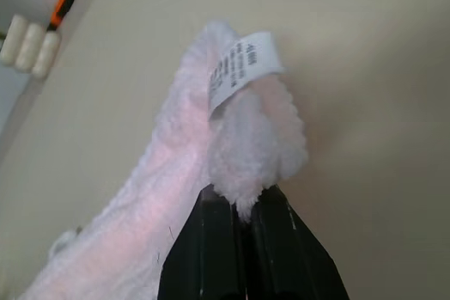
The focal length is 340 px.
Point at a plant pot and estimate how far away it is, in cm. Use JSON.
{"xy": [29, 45], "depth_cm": 59.4}
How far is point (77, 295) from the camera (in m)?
0.21
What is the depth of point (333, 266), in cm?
6.4
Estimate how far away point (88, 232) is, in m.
0.21
